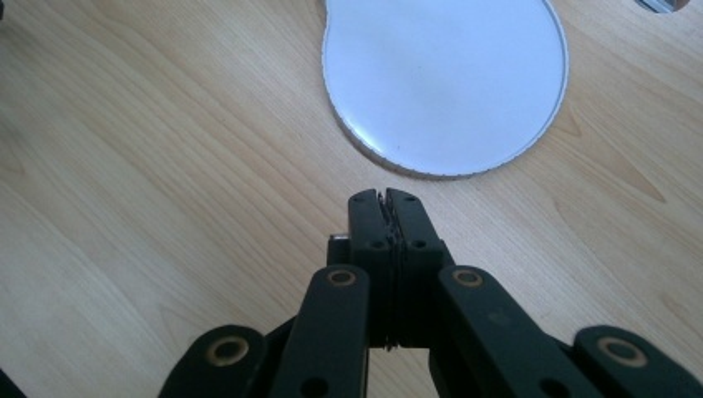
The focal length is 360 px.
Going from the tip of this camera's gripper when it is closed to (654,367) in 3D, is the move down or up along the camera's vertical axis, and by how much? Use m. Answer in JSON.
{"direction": "down", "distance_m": 0.017}

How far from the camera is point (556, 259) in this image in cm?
24.3

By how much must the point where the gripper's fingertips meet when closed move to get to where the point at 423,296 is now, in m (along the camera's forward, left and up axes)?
(-0.030, -0.008, -0.016)

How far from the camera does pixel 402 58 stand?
24.9 cm

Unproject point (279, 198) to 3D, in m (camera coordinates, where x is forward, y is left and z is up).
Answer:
(0.250, 0.050, 0.000)

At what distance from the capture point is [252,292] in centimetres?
24.3

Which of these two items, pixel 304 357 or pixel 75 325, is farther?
pixel 75 325

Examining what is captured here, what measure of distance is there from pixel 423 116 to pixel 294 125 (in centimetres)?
9.0

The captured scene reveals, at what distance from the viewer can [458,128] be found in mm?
242

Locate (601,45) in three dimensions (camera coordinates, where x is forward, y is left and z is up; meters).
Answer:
(0.261, -0.183, 0.112)

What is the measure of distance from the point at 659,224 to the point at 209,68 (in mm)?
334

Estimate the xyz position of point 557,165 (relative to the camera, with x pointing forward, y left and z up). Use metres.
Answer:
(0.250, -0.144, 0.023)

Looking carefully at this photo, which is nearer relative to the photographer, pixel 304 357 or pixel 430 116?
pixel 304 357

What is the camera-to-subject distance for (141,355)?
240 mm

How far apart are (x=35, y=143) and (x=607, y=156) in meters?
0.408

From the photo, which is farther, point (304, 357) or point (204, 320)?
point (204, 320)

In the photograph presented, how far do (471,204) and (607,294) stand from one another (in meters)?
0.107

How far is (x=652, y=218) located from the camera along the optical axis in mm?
245

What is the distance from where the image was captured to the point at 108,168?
0.256 meters

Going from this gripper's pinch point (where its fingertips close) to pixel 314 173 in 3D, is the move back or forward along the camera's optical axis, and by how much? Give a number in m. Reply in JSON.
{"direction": "forward", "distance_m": 0.140}

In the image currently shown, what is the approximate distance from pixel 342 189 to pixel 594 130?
7.20 inches

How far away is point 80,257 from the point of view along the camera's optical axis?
0.249 m

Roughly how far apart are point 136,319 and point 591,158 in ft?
1.089

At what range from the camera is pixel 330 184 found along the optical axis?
9.88 inches

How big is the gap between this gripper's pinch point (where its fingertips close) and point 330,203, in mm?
139
